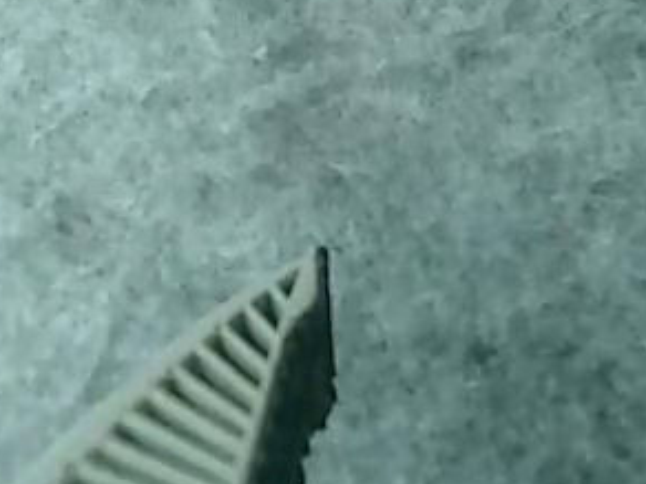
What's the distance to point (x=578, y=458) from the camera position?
13.7 cm

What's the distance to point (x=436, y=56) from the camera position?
14.6 cm

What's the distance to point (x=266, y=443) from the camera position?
10.0 cm

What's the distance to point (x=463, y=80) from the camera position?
14.5 cm

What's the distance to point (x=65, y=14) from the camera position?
15.8 cm

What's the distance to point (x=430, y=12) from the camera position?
14.7 cm

